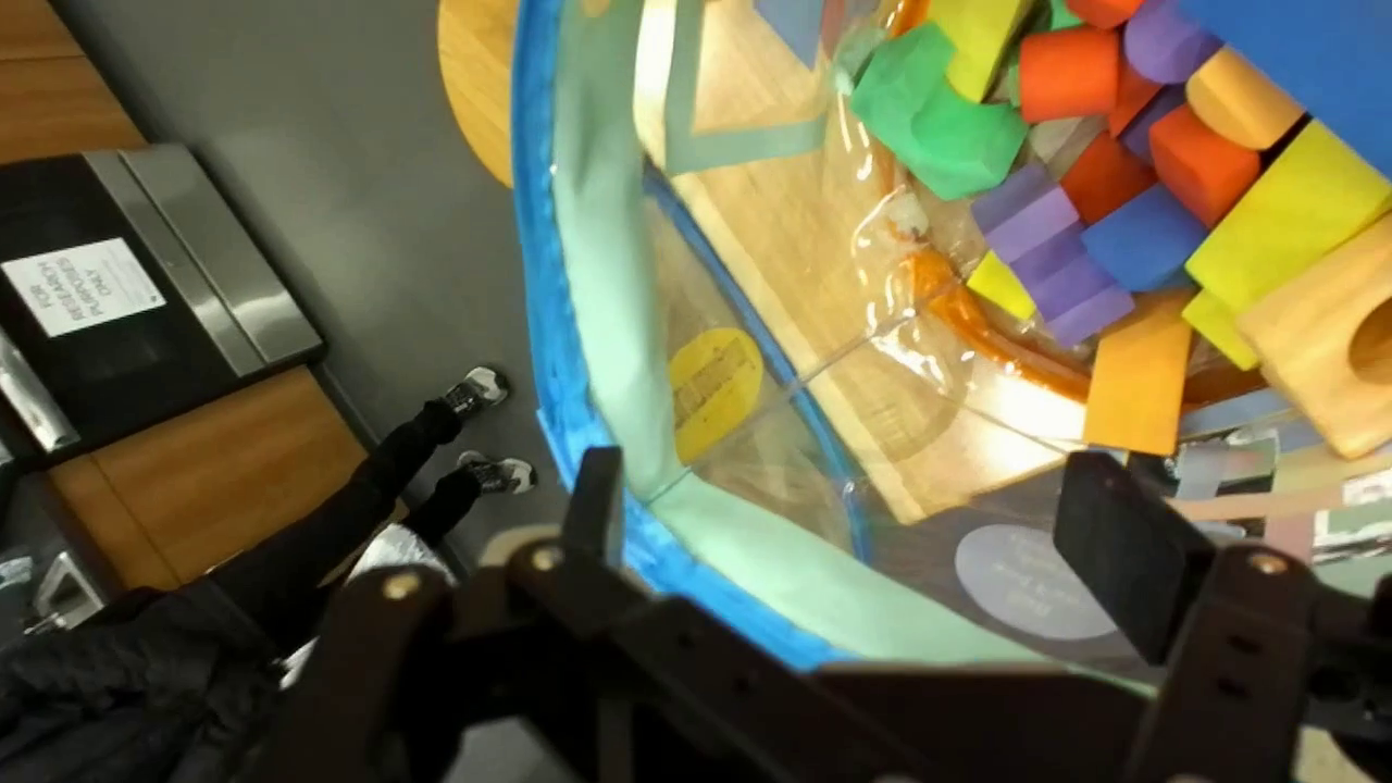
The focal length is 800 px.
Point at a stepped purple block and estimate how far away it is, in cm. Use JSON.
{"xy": [1022, 213], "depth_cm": 35.2}
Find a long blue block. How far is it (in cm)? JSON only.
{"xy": [1143, 240], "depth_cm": 33.8}
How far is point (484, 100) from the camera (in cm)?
96.3
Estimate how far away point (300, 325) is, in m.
2.34
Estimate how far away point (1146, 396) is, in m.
0.37
